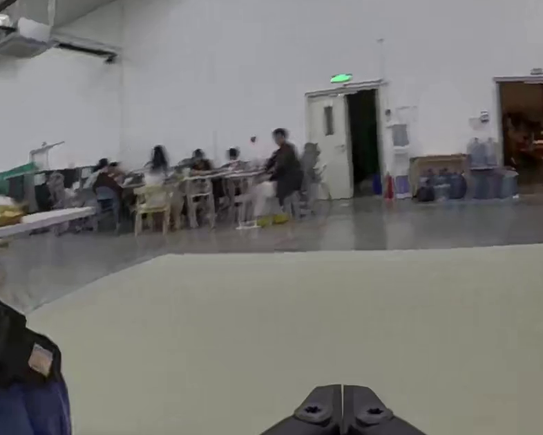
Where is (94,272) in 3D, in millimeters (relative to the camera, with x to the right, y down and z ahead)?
(-1876, 560, 3889)

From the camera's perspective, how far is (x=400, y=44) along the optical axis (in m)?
6.312

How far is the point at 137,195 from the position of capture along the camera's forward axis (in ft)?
18.131

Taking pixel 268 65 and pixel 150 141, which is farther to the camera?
pixel 150 141

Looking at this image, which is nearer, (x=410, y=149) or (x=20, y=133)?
(x=410, y=149)

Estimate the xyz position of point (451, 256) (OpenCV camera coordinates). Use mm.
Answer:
(563, 126, 1142)

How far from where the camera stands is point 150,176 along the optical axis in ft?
17.871

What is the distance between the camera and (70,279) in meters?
3.671

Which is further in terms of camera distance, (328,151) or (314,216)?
(328,151)

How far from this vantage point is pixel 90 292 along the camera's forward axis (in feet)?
4.028

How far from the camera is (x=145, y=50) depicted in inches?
320.75

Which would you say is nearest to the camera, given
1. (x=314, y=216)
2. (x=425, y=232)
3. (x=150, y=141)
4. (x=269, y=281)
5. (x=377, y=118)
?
(x=269, y=281)

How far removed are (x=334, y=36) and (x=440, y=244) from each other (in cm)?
489.4

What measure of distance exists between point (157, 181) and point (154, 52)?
4.205 m

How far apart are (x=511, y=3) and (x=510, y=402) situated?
754.1 centimetres

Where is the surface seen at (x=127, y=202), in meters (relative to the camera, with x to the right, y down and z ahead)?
(-2.312, -0.227, 6.075)

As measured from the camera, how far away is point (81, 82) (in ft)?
29.355

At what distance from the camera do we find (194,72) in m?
7.799

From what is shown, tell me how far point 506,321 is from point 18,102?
11.787 m

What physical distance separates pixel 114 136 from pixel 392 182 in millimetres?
6341

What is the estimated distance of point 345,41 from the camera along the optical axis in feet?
21.845

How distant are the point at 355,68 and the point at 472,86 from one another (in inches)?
84.28

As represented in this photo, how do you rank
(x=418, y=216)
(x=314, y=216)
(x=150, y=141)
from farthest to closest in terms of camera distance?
(x=150, y=141)
(x=314, y=216)
(x=418, y=216)
